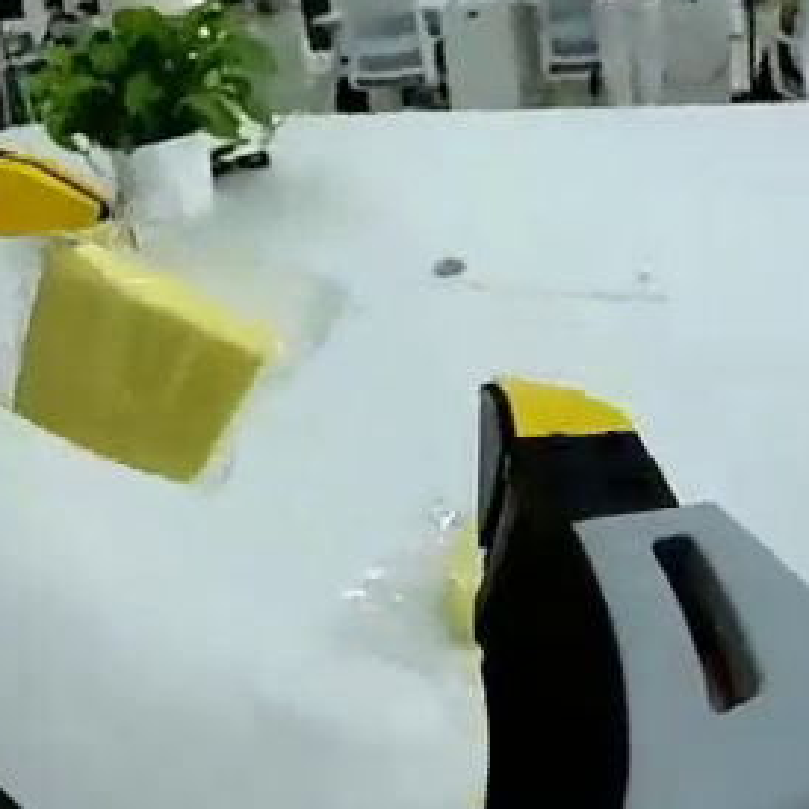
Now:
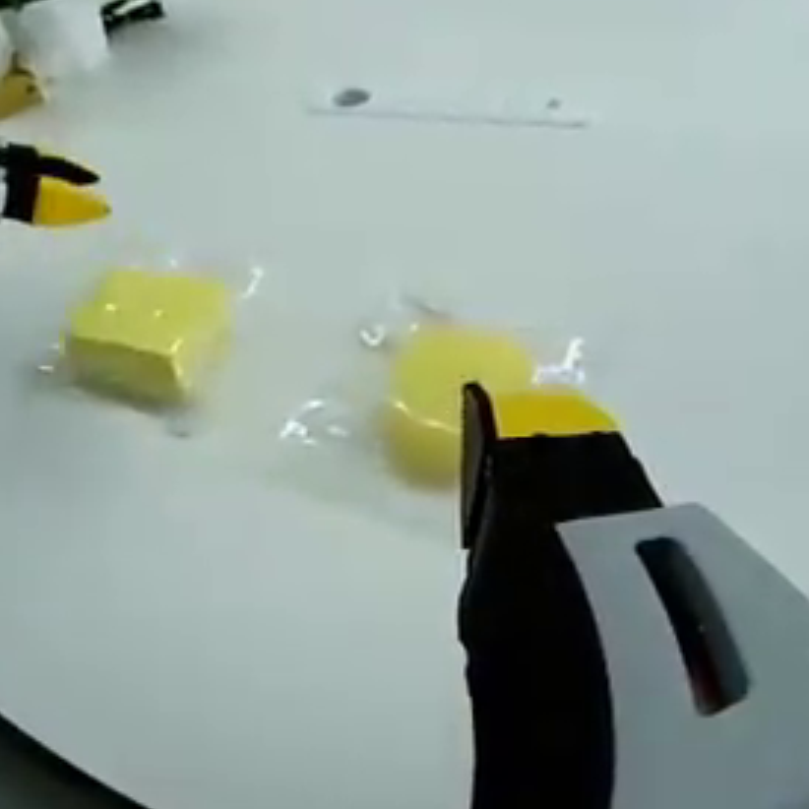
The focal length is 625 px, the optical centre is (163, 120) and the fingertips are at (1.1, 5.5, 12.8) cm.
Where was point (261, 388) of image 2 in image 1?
[330, 550]
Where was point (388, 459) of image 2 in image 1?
[442, 629]
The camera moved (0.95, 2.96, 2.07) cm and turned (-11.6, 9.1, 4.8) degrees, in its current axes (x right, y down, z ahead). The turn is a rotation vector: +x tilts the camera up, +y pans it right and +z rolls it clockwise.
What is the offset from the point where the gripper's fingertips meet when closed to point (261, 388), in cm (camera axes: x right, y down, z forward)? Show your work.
In image 1: (330, 550)
Lens distortion: too large to triangulate
Depth ≈ 34.1 cm
Right of the camera ≈ 5.7 cm
Down from the camera ≈ 15.8 cm
Offset = (right, down, depth) - fingertips = (5.7, 15.8, 34.1) - (1.1, 5.5, 12.8) = (4.6, 10.3, 21.3) cm
Between the fingers? no
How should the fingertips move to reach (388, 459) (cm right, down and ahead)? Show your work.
In image 1: (442, 629)
Lens distortion: too large to triangulate
Depth ≈ 27.1 cm
Right of the camera ≈ 11.5 cm
Down from the camera ≈ 17.4 cm
Offset = (right, down, depth) - fingertips = (11.5, 17.4, 27.1) - (1.1, 5.5, 12.8) = (10.4, 11.9, 14.3) cm
Between the fingers? no
